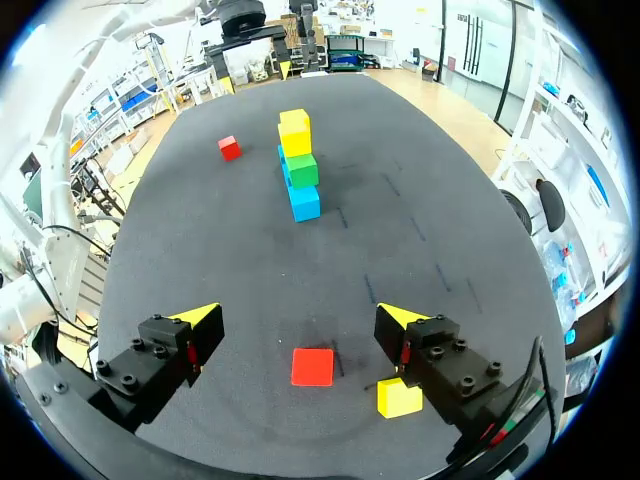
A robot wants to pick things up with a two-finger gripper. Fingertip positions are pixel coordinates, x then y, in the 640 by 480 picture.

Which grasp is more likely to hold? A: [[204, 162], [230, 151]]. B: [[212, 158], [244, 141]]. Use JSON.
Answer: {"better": "B", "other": "finger_hits_object"}

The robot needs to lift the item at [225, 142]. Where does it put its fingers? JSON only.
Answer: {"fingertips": [[217, 157], [244, 146]]}

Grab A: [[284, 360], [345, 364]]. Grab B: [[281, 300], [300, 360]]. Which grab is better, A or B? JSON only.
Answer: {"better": "A", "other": "finger_hits_object"}

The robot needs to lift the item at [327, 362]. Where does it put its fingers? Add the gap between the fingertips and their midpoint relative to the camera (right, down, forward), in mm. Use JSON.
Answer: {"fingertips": [[284, 365], [344, 365]], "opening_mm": 51, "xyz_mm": [6, 112, 152]}

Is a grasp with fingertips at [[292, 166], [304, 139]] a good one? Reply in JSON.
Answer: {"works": false, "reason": "finger_hits_object"}

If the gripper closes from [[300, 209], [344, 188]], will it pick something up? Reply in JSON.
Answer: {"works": false, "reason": "slips"}

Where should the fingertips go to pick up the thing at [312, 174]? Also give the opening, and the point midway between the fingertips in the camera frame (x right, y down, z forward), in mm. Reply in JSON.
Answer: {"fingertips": [[274, 154], [321, 144]], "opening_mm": 55, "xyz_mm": [-11, -96, 228]}

